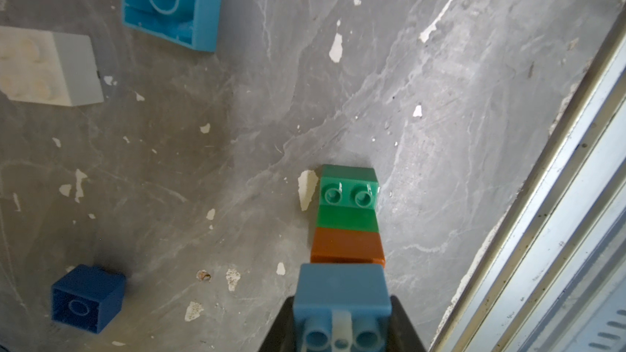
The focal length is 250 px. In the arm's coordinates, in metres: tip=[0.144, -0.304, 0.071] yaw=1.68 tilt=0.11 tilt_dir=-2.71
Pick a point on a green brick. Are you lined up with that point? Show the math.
Green brick: at (349, 185)
Going straight down, the gripper lands at: (335, 311)
Error right in the picture ≈ 0.006 m
Error up in the picture ≈ 0.029 m
Picture right, in the arm's axes = (cos(yaw), sin(yaw)) = (cos(1.68), sin(1.68)) = (-0.109, 0.994)
Picture up, in the arm's axes = (-sin(yaw), cos(yaw)) = (-0.994, -0.109)
Move = error right × picture right + error up × picture up = 0.006 × (-0.109, 0.994) + 0.029 × (-0.994, -0.109) = (-0.029, 0.003) m
Goal = tip + move = (0.144, -0.304) + (-0.029, 0.003) = (0.115, -0.301) m
Length of the move = √((-0.029)² + 0.003²) = 0.029 m
Lined up (within 0.02 m)? 0.029 ≥ 0.02, so no
